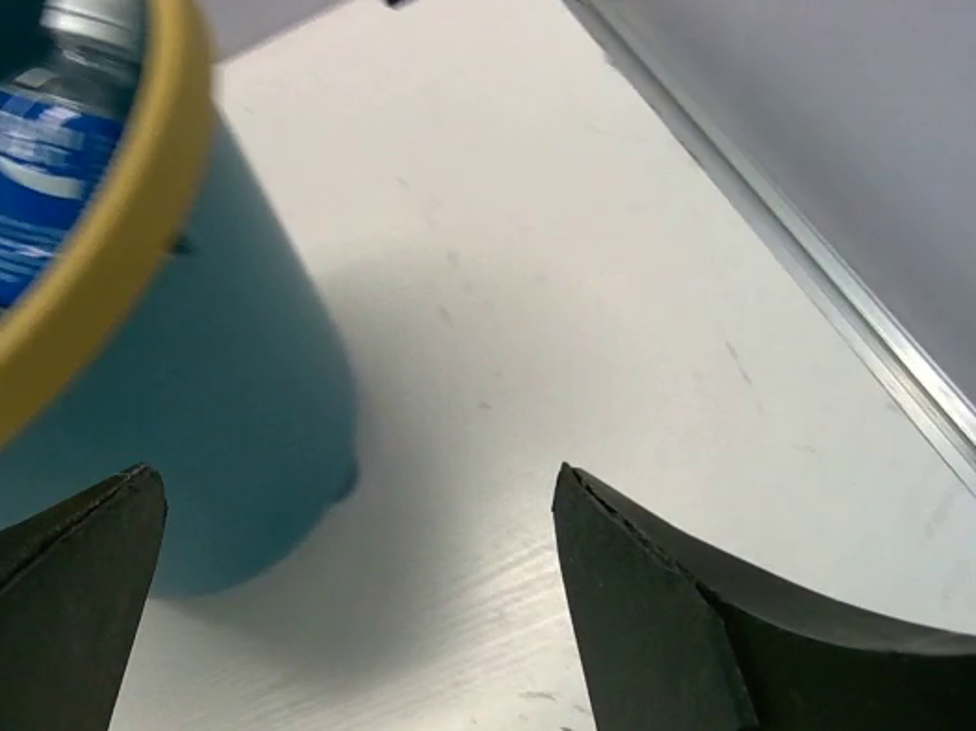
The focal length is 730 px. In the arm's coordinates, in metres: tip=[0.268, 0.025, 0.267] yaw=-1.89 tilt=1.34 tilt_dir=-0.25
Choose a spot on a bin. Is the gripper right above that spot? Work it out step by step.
Bin: pixel (192, 360)
Going straight down, the gripper lands at: (514, 644)
Error right in the picture ≈ -0.075 m
Error up in the picture ≈ 0.066 m
Picture right, in the arm's axes = (cos(yaw), sin(yaw)) = (cos(-1.89), sin(-1.89)) = (-0.314, -0.949)
Picture up, in the arm's axes = (-sin(yaw), cos(yaw)) = (0.949, -0.314)
Move = error right × picture right + error up × picture up = -0.075 × (-0.314, -0.949) + 0.066 × (0.949, -0.314) = (0.086, 0.050) m
Goal = tip + move = (0.268, 0.025) + (0.086, 0.050) = (0.354, 0.075) m
Distance to move = √(0.086² + 0.050²) = 0.099 m
Lined up (within 0.02 m)? 0.099 ≥ 0.02, so no
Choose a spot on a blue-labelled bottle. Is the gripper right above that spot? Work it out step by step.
Blue-labelled bottle: pixel (51, 128)
Going straight down, the gripper lands at: (514, 644)
Error right in the picture ≈ -0.108 m
Error up in the picture ≈ 0.128 m
Picture right, in the arm's axes = (cos(yaw), sin(yaw)) = (cos(-1.89), sin(-1.89)) = (-0.314, -0.949)
Picture up, in the arm's axes = (-sin(yaw), cos(yaw)) = (0.949, -0.314)
Move = error right × picture right + error up × picture up = -0.108 × (-0.314, -0.949) + 0.128 × (0.949, -0.314) = (0.155, 0.062) m
Goal = tip + move = (0.268, 0.025) + (0.155, 0.062) = (0.423, 0.087) m
Distance to move = √(0.155² + 0.062²) = 0.167 m
Lined up (within 0.02 m)? 0.167 ≥ 0.02, so no
